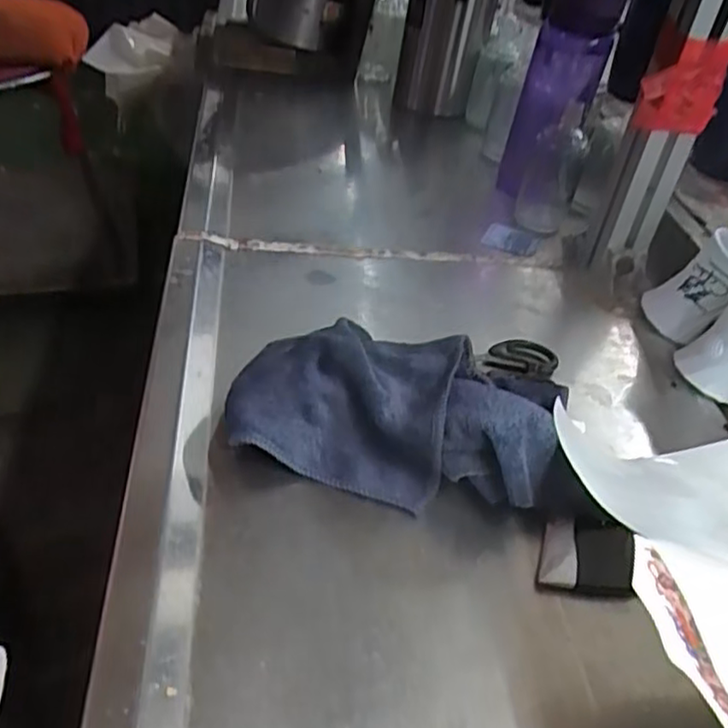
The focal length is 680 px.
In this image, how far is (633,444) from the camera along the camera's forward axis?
490mm

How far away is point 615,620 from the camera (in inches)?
14.72

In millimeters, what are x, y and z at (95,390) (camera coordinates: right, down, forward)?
(-561, 56, 1422)

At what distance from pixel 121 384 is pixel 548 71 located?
3.426 ft

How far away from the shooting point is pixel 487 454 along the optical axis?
39.8 centimetres

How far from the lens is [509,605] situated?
375mm

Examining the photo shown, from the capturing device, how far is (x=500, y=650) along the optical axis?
1.164ft

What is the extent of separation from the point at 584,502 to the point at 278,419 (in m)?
0.192

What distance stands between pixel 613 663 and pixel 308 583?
0.163m

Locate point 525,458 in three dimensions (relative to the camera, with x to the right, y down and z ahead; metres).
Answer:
(0.093, 0.054, 0.390)

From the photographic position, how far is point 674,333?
1.883ft

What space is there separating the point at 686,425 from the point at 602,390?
0.071 metres

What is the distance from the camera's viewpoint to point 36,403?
1.457 m

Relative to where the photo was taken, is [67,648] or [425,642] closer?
[425,642]

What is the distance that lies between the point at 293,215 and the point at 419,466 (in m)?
0.672

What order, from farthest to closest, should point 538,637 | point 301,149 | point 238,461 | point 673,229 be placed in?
point 301,149 > point 673,229 > point 238,461 > point 538,637

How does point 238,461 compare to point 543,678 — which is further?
point 238,461

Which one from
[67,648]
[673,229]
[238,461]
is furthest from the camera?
[67,648]

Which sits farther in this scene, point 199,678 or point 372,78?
point 372,78

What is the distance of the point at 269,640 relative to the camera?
333 mm

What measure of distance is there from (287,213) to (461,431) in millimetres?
678

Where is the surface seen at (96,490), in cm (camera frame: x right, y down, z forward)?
(-43.5, 20.5, 111.0)

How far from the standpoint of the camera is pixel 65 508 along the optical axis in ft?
3.557
